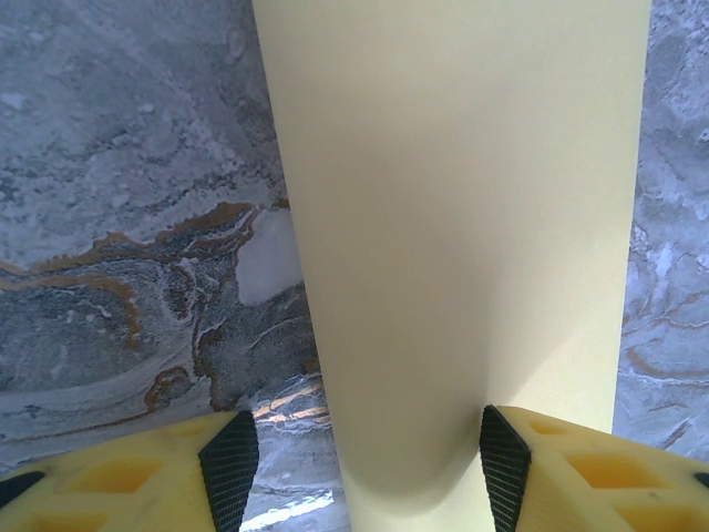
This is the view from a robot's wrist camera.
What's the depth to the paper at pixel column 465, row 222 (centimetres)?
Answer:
9.2 cm.
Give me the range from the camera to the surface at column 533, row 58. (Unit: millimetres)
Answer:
87 mm.
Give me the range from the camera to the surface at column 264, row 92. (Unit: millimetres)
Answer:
73 mm.
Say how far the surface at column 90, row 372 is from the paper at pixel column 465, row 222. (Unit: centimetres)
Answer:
7.8 cm.
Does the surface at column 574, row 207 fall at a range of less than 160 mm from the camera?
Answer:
Yes.
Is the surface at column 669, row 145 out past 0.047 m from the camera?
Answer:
Yes.
